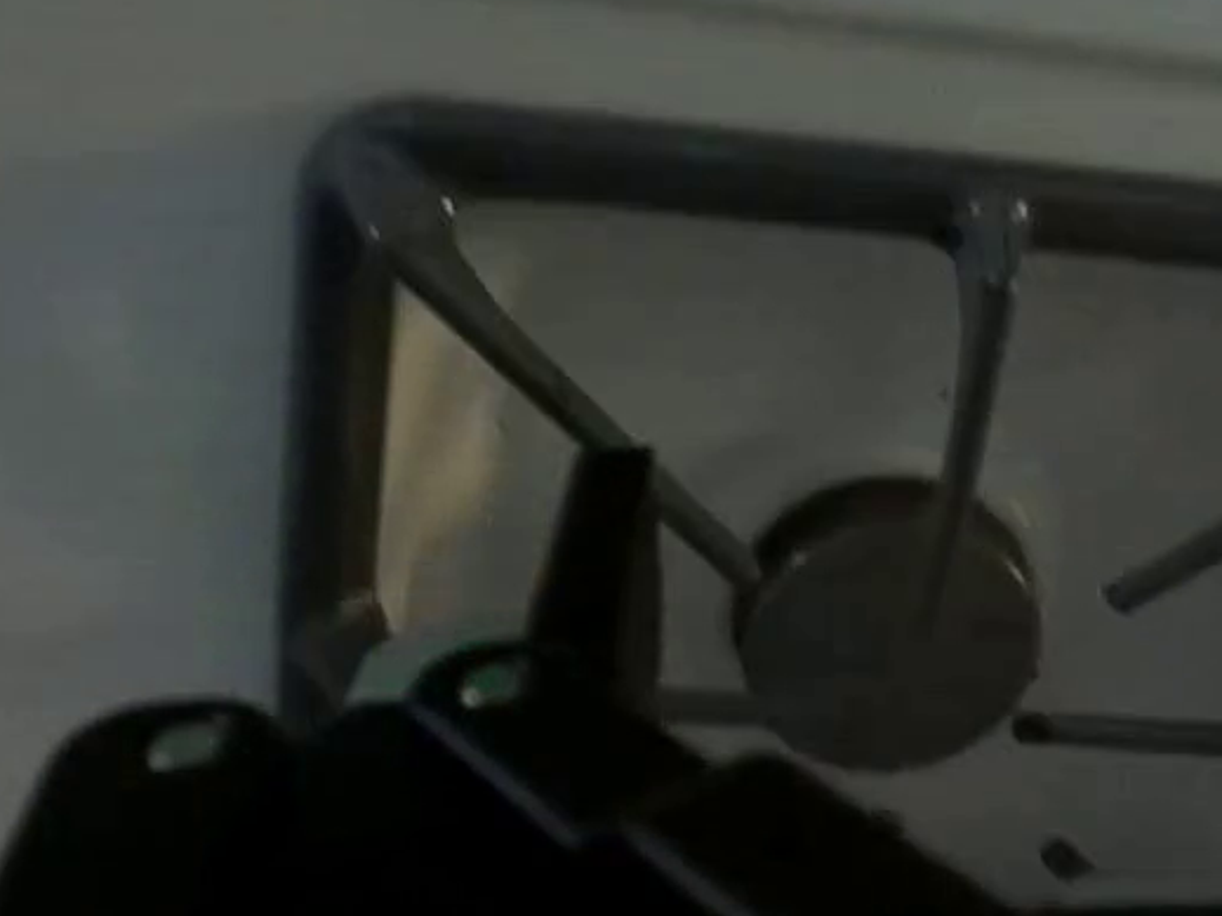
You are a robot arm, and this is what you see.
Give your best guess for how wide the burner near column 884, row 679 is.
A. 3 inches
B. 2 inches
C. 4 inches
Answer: A. 3 inches
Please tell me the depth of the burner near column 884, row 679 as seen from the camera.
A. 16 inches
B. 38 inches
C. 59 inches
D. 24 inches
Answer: A. 16 inches
